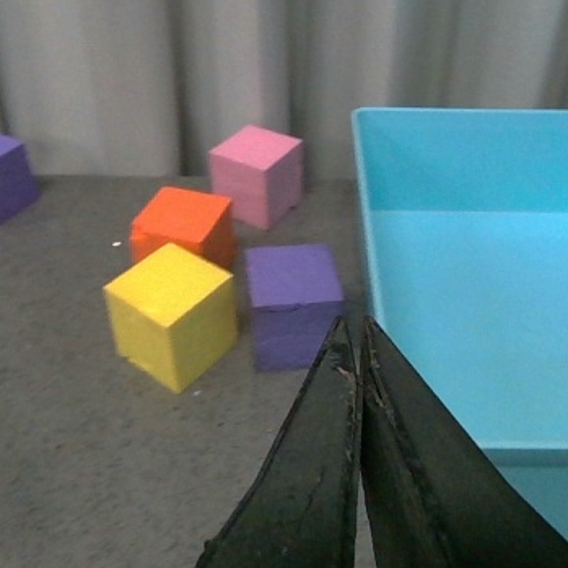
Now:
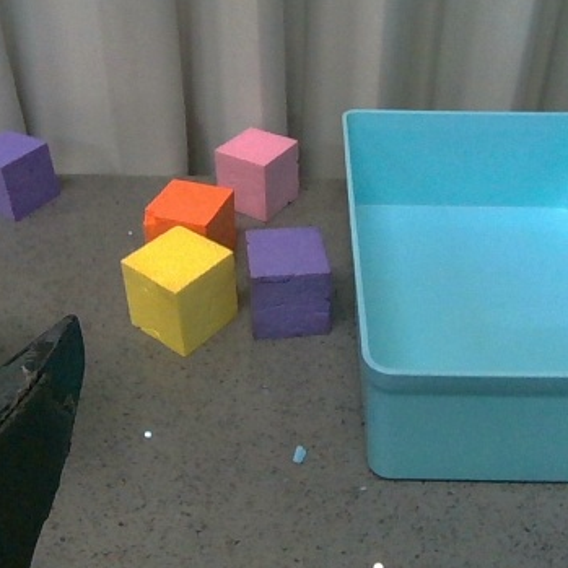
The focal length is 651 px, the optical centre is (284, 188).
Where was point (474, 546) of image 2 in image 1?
out of view
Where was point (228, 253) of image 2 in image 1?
[226, 276]
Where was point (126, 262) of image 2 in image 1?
[111, 289]
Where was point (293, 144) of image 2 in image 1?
[297, 143]
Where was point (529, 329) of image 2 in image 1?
[564, 358]
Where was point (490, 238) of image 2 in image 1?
[514, 248]
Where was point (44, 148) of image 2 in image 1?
[21, 149]
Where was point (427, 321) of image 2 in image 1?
[449, 348]
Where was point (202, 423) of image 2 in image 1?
[199, 478]
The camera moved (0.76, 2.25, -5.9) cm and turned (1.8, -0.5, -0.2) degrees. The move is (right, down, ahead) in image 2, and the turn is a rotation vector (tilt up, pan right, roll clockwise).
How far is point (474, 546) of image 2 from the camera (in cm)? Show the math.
In image 1: out of view, so can't triangulate
Depth by eye ≈ 34.6 cm
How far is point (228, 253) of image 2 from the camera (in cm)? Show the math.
In image 1: (226, 276)
Lens distortion: small
Without the rotation = (226, 276) rotated by (-1.8, 0.5, 0.2) degrees = (231, 297)
Shift in y = 297 − 253 = 44 px
Pixels from centre = 297 − 188 = 109 px
Depth = (focal length × move down − pixels from centre × move ahead) ÷ shift = (651 × 2.25 − 109 × (-5.9)) ÷ 44 = (1464.75 − (-643.1)) ÷ 44 = 2107.85 ÷ 44 = 47.9 cm
